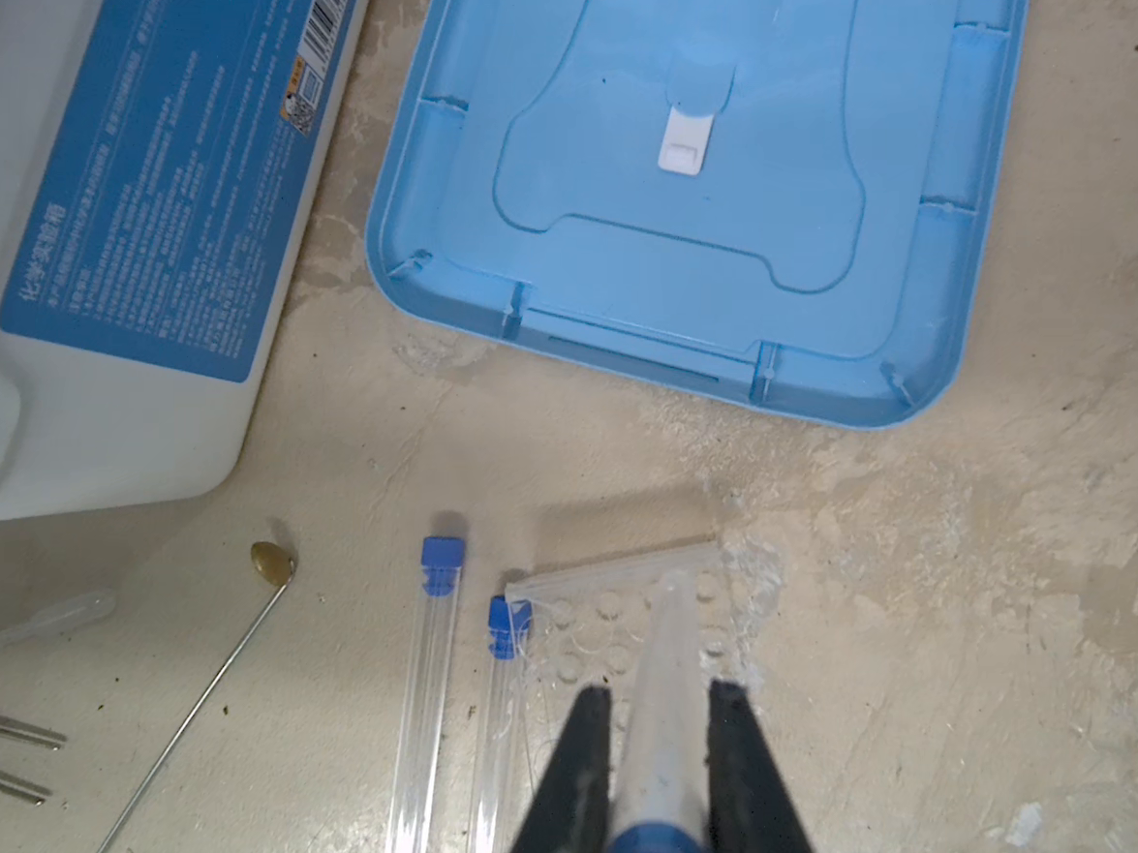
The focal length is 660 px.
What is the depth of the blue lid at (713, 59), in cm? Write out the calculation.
Actual size ≈ 25.2 cm
Edges: (431, 3), (1005, 117)
Size in pixels = sqrt((1005 - 431)^2 + (117 - 3)^2) = 585 px
Distance = focal length * actual size / size in pixels = 660 * 25.2 / 585 = 28.4 cm
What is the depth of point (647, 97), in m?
0.285
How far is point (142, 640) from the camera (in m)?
0.273
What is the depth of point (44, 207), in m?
0.178
